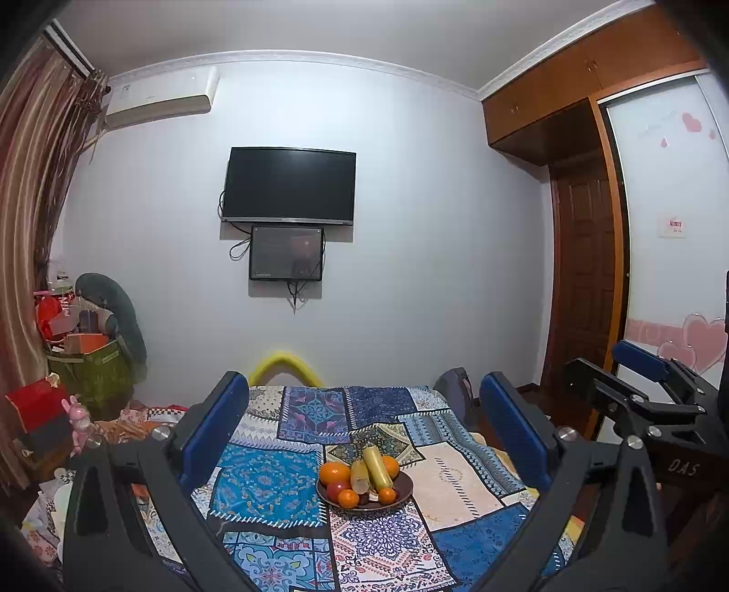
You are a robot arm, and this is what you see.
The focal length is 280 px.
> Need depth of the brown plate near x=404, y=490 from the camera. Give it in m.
~0.45 metres.
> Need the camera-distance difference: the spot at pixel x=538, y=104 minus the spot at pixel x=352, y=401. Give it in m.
~0.37 metres.
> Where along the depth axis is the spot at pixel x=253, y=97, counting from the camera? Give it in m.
~1.33 metres.
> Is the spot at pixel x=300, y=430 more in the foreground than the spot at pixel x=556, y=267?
Yes.
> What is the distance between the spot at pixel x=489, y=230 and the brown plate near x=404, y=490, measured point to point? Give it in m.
~1.81 metres.
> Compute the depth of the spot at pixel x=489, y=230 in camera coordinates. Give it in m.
~1.84 metres.
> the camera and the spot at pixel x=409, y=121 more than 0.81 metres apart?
Yes.
